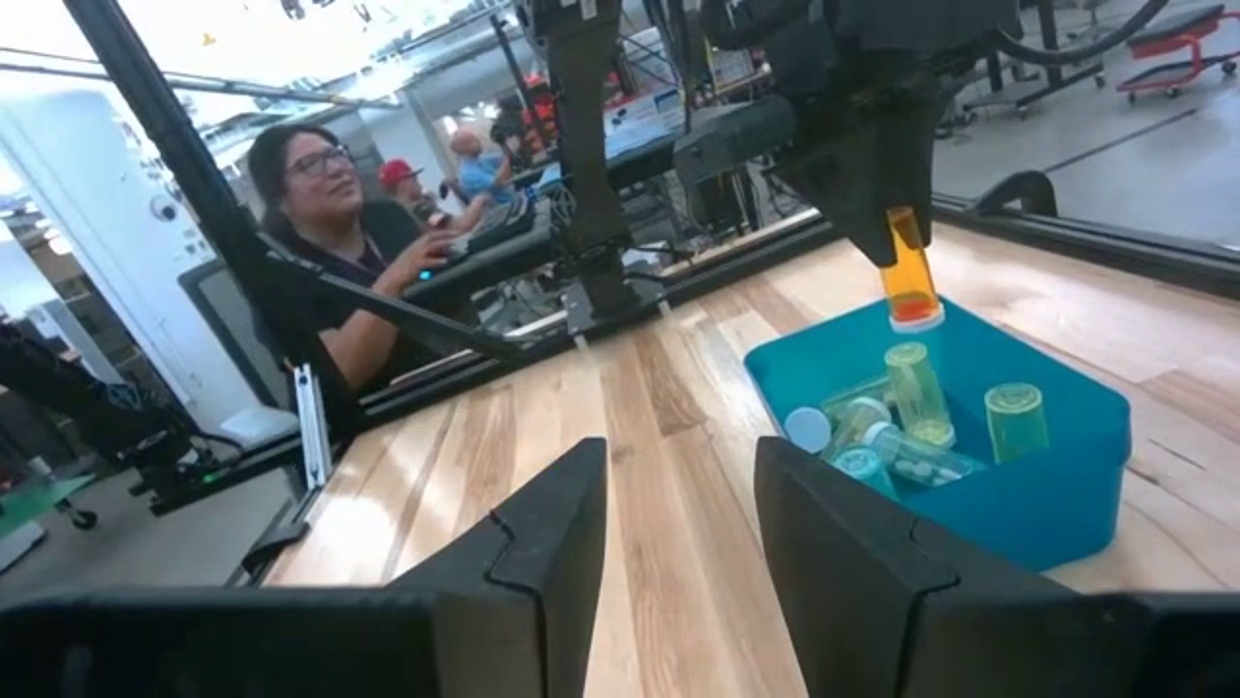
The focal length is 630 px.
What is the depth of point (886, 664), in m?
0.064
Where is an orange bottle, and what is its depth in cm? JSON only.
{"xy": [915, 303], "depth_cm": 31.8}
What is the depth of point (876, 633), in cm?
6.6
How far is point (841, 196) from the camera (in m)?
0.299
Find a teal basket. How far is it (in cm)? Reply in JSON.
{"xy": [1035, 507], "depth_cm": 25.2}
